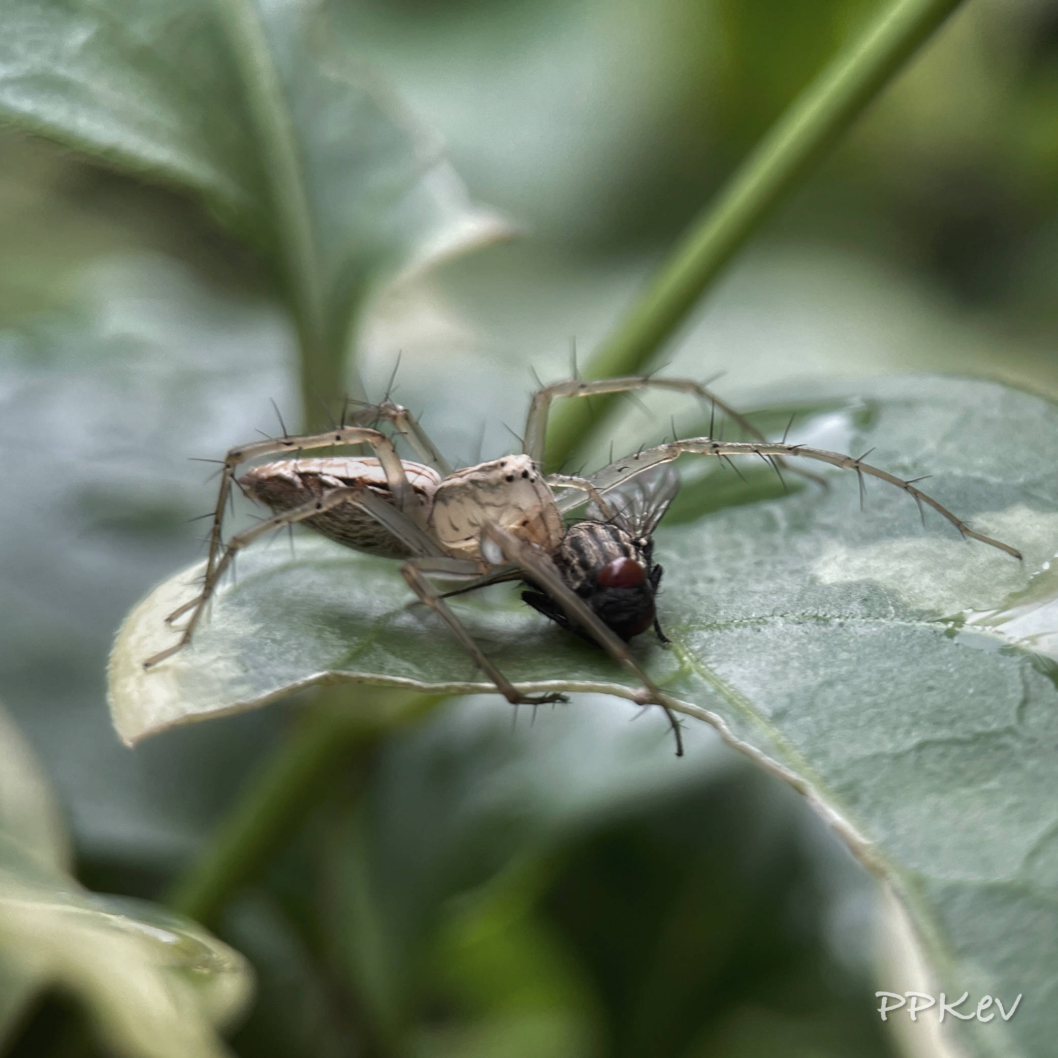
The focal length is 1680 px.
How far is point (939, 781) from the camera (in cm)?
3.4
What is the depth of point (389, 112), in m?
0.051
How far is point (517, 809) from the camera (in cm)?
5.4
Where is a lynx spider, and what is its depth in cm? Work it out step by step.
Position in the image: (474, 509)
Endpoints: (214, 521), (1020, 553)
Size in pixels = √((1020 − 214)² + (553 − 521)²) = 807 px
True size ≈ 2.3 cm
Depth = focal length × true size / size in pixels = 1680 × 2.3 / 807 = 4.8 cm
